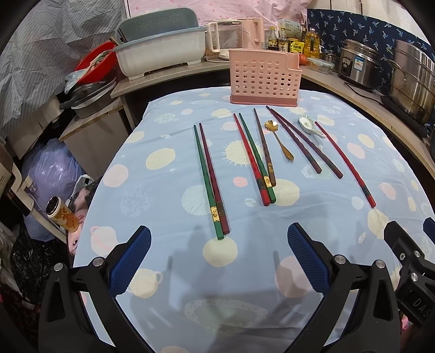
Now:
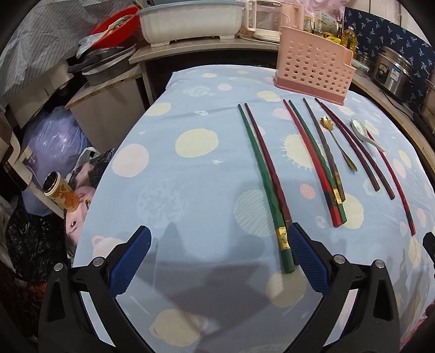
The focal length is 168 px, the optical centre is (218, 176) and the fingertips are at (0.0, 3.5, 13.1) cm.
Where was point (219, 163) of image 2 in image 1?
[174, 170]
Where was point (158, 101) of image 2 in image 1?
[135, 130]
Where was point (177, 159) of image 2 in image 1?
[146, 171]
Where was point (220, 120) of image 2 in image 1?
[179, 140]
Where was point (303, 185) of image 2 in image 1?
[237, 177]
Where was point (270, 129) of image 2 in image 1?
[217, 141]
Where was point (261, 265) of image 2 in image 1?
[198, 235]
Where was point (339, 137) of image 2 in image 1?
[283, 135]
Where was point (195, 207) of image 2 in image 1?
[156, 201]
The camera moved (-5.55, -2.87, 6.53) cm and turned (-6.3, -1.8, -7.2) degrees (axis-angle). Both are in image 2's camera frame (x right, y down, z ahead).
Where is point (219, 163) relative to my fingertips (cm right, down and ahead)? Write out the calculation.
Match in image 1: (174, 170)
Lens distortion: small
With the camera's turn undone = (174, 170) rotated by (6.3, 1.8, 7.2) degrees = (181, 146)
Shift in x = 181 - 219 = -38 px
Pixels from centre = 181 - 218 = -37 px
Depth = (focal length × move right - pixels from centre × move ahead) / shift = (168 × (-5.55) - (-37) × 6.53) / (-38) = (-932.4 - (-241.61)) / (-38) = -690.79 / (-38) = 18.2 cm
Right of the camera = (x - centre x) × depth / focal length = (219 - 218) × 18.2 / 168 = 0.1 cm
Down from the camera = (y - centre y) × depth / focal length = (163 - 176) × 18.2 / 168 = -1.4 cm
Offset = (right, down, depth) - fingertips = (0.1, -1.4, 18.2) - (0.0, 3.5, 13.1) = (0.1, -4.9, 5.1) cm
If I closed now, would that point be between the fingertips? no
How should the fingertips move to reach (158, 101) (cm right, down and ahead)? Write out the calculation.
Match in image 1: (135, 130)
Lens distortion: too large to triangulate
Estimated depth ≈ 27.6 cm
Right of the camera ≈ -11.1 cm
Down from the camera ≈ -13.9 cm
Offset = (right, down, depth) - fingertips = (-11.1, -13.9, 27.6) - (0.0, 3.5, 13.1) = (-11.1, -17.4, 14.5) cm
If I closed now, would that point be between the fingertips? no
